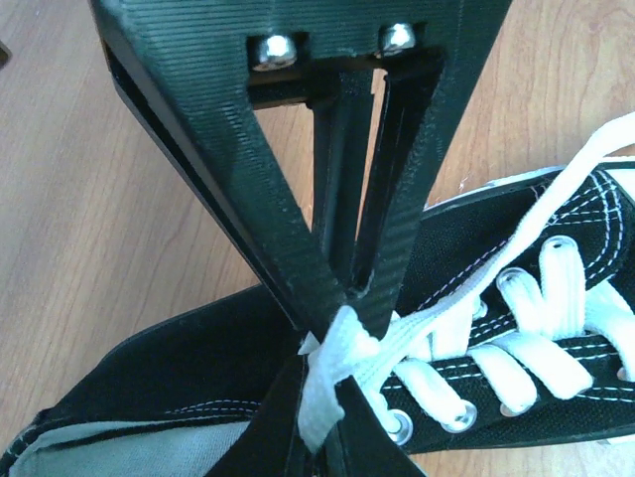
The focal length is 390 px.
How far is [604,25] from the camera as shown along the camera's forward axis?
0.578 ft

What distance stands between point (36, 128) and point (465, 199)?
247mm

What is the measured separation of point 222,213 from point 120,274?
0.13 metres

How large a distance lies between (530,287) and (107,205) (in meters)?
0.20

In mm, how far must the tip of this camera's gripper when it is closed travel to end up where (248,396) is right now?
45

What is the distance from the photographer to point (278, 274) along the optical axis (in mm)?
77

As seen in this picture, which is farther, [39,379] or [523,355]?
[39,379]

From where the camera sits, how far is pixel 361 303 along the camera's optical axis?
8.8cm

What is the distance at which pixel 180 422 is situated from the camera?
12.4 centimetres

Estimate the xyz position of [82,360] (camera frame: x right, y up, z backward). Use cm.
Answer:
(-10.9, -5.7, -18.2)

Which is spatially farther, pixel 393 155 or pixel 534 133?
pixel 534 133

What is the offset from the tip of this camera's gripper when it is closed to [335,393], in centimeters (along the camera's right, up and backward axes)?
(0.3, 0.6, 2.3)

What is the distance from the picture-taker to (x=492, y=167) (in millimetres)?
168

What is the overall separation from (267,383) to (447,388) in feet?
0.20

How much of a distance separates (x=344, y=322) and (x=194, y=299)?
11.1 cm

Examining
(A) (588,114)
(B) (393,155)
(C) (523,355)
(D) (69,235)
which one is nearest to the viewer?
(B) (393,155)

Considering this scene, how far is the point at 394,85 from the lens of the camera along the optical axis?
0.08m

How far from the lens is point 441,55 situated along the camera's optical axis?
7.0 cm

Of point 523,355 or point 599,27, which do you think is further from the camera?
point 599,27

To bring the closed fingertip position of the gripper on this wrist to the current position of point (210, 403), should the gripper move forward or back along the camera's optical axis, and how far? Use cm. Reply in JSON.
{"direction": "forward", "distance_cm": 3.3}

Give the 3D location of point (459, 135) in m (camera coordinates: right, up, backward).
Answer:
(0.066, 0.048, -0.175)

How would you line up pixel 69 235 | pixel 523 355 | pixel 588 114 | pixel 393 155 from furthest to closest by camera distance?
pixel 69 235 > pixel 588 114 > pixel 523 355 > pixel 393 155

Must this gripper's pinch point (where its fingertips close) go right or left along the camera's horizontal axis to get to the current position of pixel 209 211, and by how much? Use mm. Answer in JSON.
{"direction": "left", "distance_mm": 25}

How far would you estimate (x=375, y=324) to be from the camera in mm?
93

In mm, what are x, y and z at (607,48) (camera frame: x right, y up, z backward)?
(132, 86, -173)

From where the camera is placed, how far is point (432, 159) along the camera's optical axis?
79mm

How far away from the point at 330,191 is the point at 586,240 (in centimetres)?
8.1
